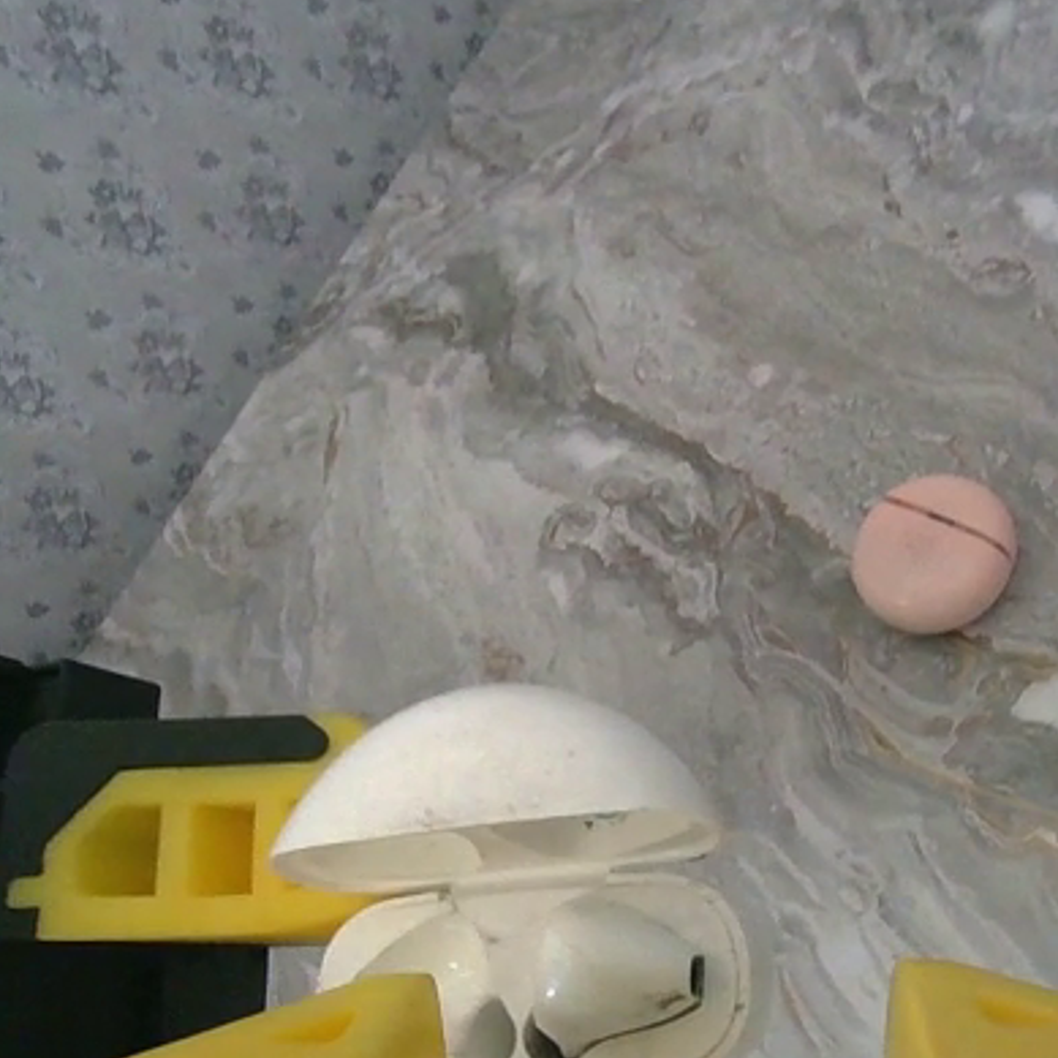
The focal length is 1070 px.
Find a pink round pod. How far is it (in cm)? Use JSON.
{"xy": [936, 545], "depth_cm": 31.4}
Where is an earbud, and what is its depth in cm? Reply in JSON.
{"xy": [624, 975], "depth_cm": 10.0}
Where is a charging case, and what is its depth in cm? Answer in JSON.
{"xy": [496, 806], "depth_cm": 9.8}
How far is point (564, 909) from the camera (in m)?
0.105
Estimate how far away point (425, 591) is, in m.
0.473
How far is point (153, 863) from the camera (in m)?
0.128
